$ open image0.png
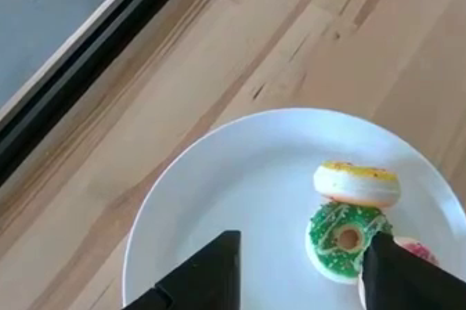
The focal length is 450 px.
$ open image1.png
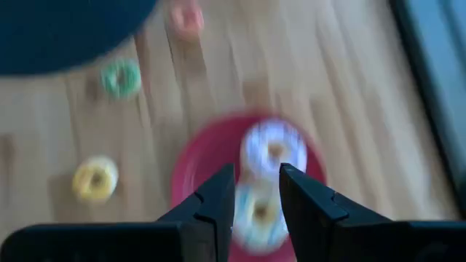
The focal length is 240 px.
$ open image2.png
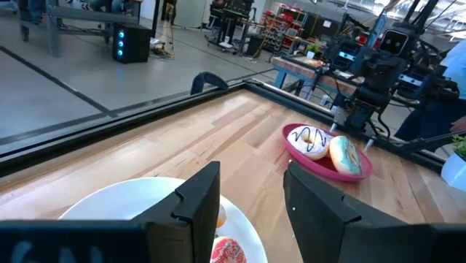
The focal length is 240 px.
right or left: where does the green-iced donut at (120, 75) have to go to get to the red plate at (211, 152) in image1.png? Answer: right
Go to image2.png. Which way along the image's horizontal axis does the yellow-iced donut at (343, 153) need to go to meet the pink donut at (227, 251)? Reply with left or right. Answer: left
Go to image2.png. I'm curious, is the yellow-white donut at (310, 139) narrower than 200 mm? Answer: yes
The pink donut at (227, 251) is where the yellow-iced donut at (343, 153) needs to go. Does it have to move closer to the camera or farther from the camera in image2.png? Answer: closer
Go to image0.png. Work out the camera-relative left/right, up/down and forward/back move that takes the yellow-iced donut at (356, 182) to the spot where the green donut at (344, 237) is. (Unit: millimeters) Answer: left 5, down 33, forward 8
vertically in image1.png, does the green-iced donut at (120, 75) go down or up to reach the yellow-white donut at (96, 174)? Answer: down
